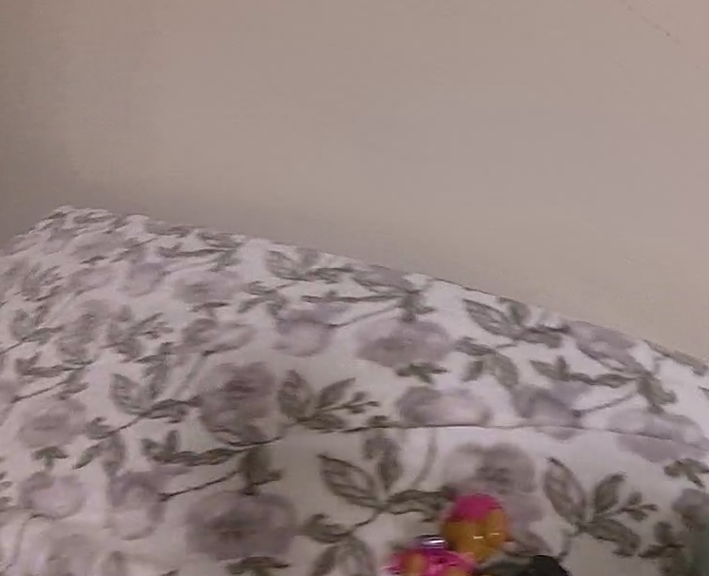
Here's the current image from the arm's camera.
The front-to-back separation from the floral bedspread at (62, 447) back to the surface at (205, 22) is 13.4 cm.
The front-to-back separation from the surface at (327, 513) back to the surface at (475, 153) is 12.9 cm.
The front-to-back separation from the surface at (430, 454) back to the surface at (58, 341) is 15.3 cm.
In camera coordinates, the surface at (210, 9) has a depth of 54.4 cm.
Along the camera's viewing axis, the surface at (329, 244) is 60.4 cm out.
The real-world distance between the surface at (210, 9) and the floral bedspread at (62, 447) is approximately 42.8 cm.
